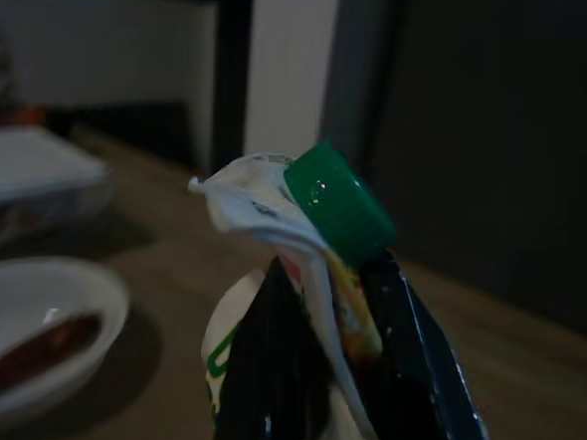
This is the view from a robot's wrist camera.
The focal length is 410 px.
How far is point (114, 141) from me, looking through this camera? A rough figure will do.
about 90 cm
So how far away from us is point (91, 335) in this picture? A rough figure will do.
about 34 cm
How far off is the green cap @ (339, 200) from whoever took this picture? A rough figure will do. (Use unknown if it's out of view.)
about 8 cm
